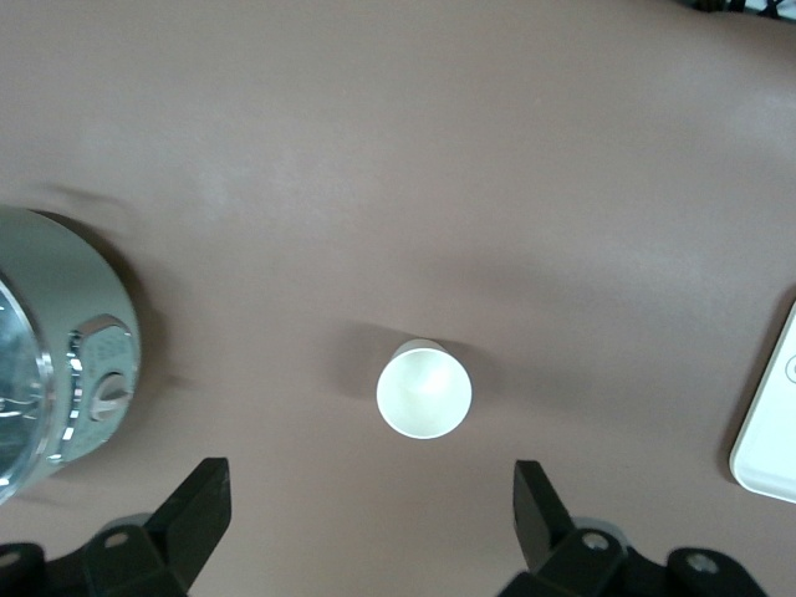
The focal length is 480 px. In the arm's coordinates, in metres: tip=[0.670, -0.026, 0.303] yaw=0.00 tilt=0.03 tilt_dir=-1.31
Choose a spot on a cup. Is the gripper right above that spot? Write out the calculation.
Cup: pixel (424, 391)
Where the gripper would land: (389, 330)
Error right in the picture ~ 0.030 m
Error up in the picture ~ -0.042 m
Picture right, in the arm's axes = (cos(yaw), sin(yaw)) = (cos(0.00), sin(0.00)) = (1.000, 0.000)
Picture up, in the arm's axes = (-sin(yaw), cos(yaw)) = (0.000, 1.000)
Move = error right * picture right + error up * picture up = 0.030 * (1.000, 0.000) + (-0.042) * (0.000, 1.000) = (0.030, -0.042) m
Goal = tip + move = (0.670, -0.026) + (0.030, -0.042) = (0.700, -0.068) m
Length of the move = sqrt(0.030**2 + (-0.042)**2) = 0.052 m
Lined up (within 0.02 m)? 0.052 >= 0.02, so no
